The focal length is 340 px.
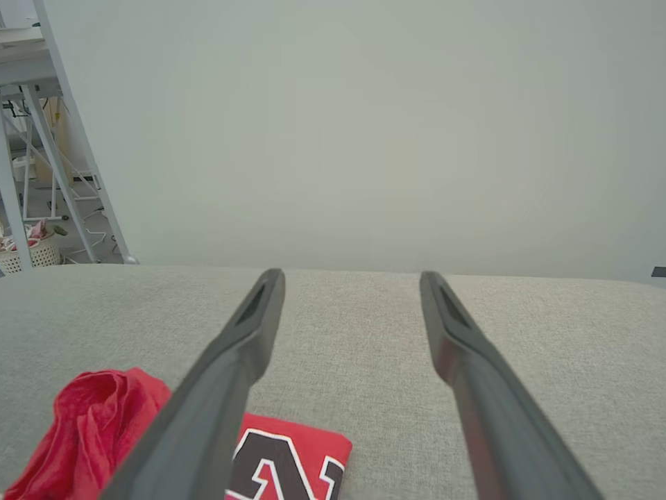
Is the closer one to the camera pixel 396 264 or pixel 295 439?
pixel 295 439

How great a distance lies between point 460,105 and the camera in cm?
53.8

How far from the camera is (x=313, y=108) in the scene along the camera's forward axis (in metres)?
0.601

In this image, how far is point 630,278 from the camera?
1.923 feet

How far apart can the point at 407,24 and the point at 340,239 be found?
38.9cm

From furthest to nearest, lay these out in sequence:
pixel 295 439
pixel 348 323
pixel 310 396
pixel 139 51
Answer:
pixel 139 51
pixel 348 323
pixel 310 396
pixel 295 439

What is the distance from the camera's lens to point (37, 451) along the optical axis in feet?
0.656

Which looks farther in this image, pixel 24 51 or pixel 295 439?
pixel 24 51

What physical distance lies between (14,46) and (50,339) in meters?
0.774

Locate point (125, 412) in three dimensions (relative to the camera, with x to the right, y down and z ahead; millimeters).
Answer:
(-144, 112, 234)

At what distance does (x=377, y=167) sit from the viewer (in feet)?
2.026

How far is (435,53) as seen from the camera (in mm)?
514

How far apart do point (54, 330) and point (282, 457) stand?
0.344 meters

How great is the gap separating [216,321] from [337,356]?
5.86 inches

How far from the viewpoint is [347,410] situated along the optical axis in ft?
0.870

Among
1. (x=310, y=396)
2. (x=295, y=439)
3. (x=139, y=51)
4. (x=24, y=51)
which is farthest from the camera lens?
(x=24, y=51)

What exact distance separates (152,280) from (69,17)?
1.891 ft

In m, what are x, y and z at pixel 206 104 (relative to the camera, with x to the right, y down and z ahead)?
(-0.242, -0.277, 0.650)

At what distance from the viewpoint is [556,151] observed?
53.1 centimetres

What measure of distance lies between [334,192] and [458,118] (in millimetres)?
251

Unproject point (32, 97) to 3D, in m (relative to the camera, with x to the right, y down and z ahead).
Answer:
(-1.133, -0.575, 1.253)

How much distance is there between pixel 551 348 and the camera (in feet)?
1.029

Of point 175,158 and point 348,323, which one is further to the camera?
point 175,158
